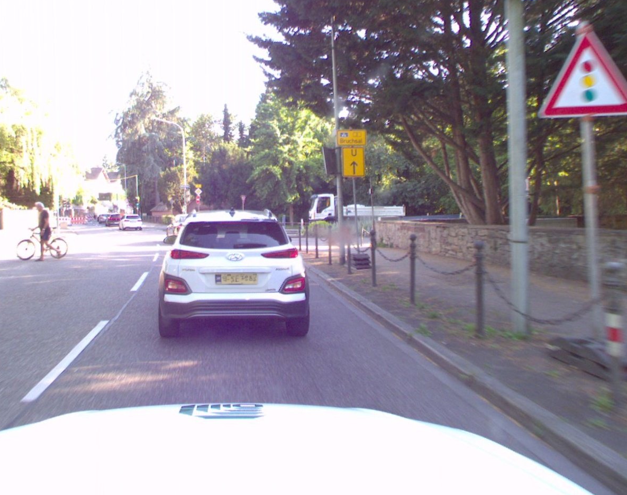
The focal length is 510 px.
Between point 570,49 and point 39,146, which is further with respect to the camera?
point 39,146

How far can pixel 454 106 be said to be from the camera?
49.2 ft

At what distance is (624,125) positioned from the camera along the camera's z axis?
14.5m

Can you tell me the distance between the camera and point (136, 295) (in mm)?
8889

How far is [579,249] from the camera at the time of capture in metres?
9.90

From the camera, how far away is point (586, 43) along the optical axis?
4935 millimetres

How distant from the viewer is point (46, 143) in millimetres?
21386

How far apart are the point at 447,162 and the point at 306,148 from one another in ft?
110

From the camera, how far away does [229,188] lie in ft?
166

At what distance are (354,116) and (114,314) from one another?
35.8ft

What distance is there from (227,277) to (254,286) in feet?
1.01

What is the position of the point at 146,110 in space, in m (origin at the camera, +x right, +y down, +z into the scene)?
(-24.76, -19.97, 71.27)

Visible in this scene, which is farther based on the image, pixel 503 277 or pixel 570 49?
pixel 503 277

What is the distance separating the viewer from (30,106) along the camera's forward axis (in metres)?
38.6

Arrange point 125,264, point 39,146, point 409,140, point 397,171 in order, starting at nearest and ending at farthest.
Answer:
point 125,264 < point 409,140 < point 39,146 < point 397,171

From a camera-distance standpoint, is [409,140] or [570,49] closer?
[570,49]

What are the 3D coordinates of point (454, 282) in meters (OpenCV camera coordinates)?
(2.42, 0.59, 10.06)

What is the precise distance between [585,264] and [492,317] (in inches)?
137

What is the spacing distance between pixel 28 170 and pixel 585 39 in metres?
24.1

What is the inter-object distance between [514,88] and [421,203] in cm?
3906

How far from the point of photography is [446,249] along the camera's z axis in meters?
15.3

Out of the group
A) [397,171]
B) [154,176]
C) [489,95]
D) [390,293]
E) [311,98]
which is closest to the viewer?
[390,293]

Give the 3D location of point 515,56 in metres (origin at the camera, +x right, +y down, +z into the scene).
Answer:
(2.09, -2.04, 5.92)
